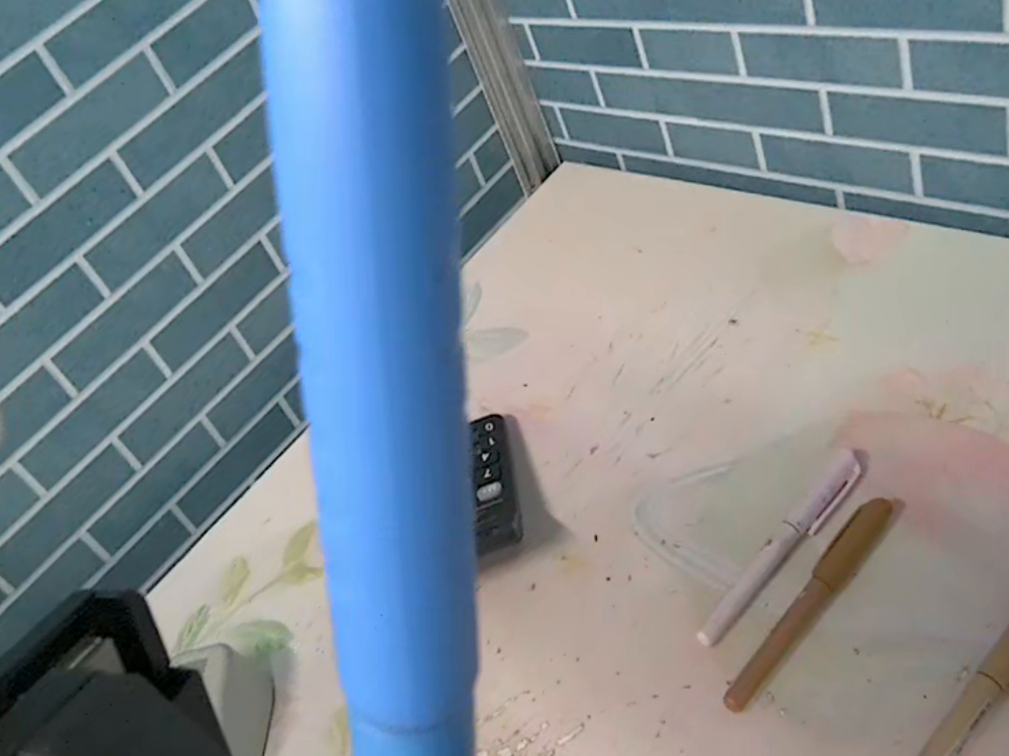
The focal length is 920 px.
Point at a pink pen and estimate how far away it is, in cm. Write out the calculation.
Position in the image: (846, 471)
Edge pixels: (709, 645), (859, 451)
Size in pixels = √((859 − 709)² + (645 − 451)²) = 245 px
Physical size ≈ 13.9 cm
Depth = focal length × physical size / size in pixels = 920 × 13.9 / 245 = 52.2 cm
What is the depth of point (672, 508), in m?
0.576
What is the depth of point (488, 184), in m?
0.913
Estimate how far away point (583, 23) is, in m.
0.773
